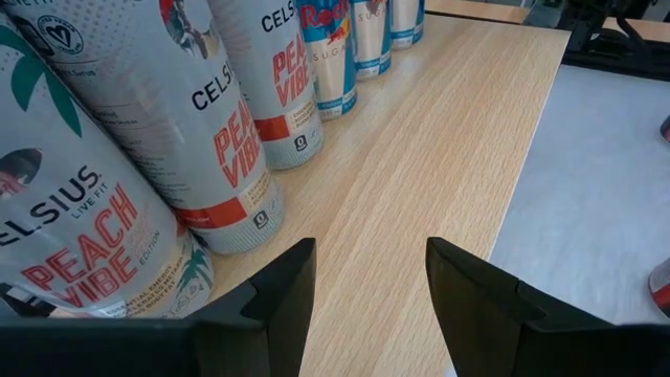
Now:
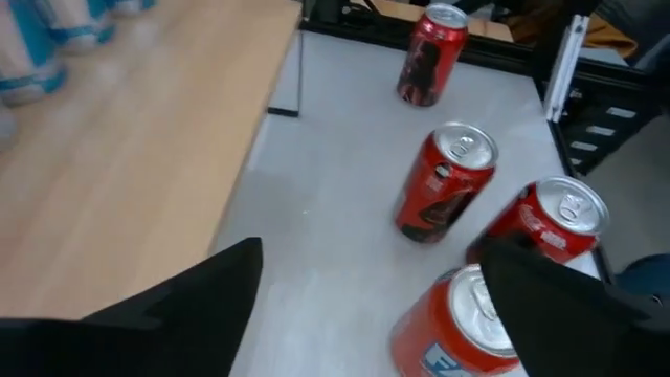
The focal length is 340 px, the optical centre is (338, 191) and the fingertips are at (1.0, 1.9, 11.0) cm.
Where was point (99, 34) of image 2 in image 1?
[383, 64]
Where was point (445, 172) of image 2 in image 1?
out of view
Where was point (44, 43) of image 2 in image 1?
[351, 74]
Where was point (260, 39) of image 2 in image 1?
[524, 70]
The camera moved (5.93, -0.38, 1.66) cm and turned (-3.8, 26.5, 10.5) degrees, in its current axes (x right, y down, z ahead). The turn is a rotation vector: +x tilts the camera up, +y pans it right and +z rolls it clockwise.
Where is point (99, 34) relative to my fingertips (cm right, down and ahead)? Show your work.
Match in image 1: (383, 64)
Lens distortion: small
Without the rotation = (383, 64) rotated by (3.8, -26.5, -10.5) degrees = (191, 37)
Shift in x = 191 - 99 = 92 px
Pixels from centre = 191 - 338 = -147 px
Depth = (focal length * move right - pixels from centre * move ahead) / shift = (340 * 5.93 - (-147) * 1.66) / 92 = (2016.2 - (-244.02)) / 92 = 2260.22 / 92 = 24.6 cm
Right of the camera ~ -17.5 cm
Down from the camera ~ -11.6 cm
Offset = (right, down, depth) - fingertips = (-17.5, -11.6, 24.6) - (1.0, 1.9, 11.0) = (-18.5, -13.5, 13.6) cm
If I closed now, would that point be between the fingertips? no
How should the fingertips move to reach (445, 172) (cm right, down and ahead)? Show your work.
Match in image 1: out of view, so can't triangulate
Depth by eye ~ 26.8 cm
Right of the camera = (x - centre x) * depth / focal length = (445 - 338) * 26.8 / 340 = 8.4 cm
Down from the camera = (y - centre y) * depth / focal length = (172 - 191) * 26.8 / 340 = -1.5 cm
Offset = (right, down, depth) - fingertips = (8.4, -1.5, 26.8) - (1.0, 1.9, 11.0) = (7.4, -3.4, 15.8) cm
If I closed now, would that point be between the fingertips? no
